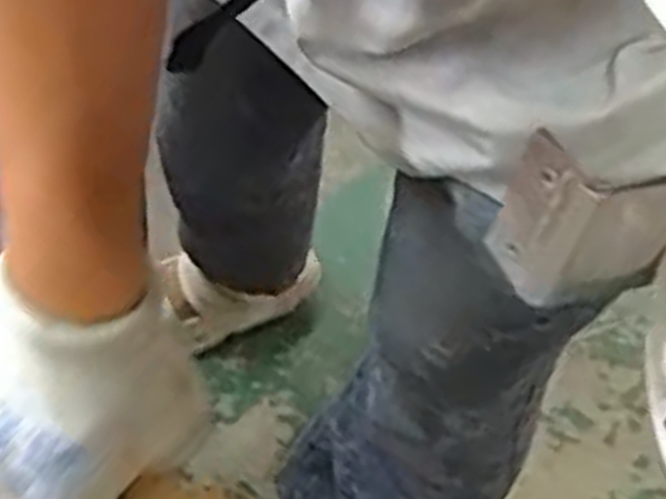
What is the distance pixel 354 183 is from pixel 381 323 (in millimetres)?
696

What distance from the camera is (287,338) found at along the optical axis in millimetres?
1292

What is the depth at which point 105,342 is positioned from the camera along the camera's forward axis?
0.378m

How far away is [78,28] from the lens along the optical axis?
355 millimetres

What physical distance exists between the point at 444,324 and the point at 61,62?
14.21 inches

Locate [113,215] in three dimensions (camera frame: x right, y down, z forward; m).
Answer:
(-0.081, -0.013, 0.376)

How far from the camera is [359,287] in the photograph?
4.439 ft

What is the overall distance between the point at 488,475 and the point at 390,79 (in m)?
0.373

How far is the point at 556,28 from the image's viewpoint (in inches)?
20.76

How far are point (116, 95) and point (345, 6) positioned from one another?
0.627ft

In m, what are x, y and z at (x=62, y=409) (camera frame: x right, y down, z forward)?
(-0.101, 0.060, 0.382)

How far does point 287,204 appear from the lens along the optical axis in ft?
3.300

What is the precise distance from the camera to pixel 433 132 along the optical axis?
561mm

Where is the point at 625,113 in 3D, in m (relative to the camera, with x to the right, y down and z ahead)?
(0.133, -0.066, 0.525)

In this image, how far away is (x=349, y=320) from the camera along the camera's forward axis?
4.363 feet

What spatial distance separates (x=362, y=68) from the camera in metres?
0.553
